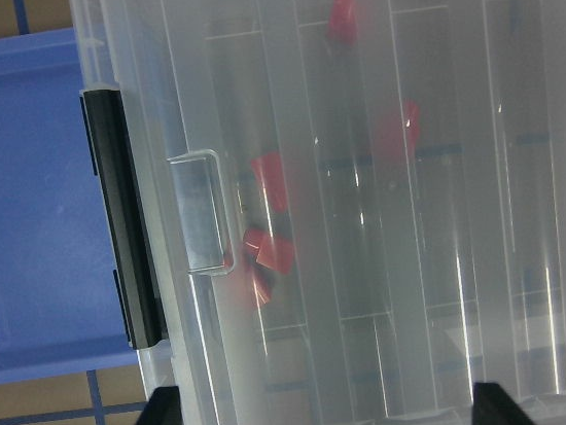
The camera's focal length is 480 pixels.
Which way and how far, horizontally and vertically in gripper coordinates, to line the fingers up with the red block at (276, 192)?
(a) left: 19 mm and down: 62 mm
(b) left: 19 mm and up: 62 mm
(b) left: 19 mm and up: 62 mm
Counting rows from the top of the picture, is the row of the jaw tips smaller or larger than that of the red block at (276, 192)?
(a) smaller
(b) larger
(b) larger
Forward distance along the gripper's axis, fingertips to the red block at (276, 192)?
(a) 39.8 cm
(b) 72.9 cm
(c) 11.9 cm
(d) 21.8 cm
(c) 11.9 cm
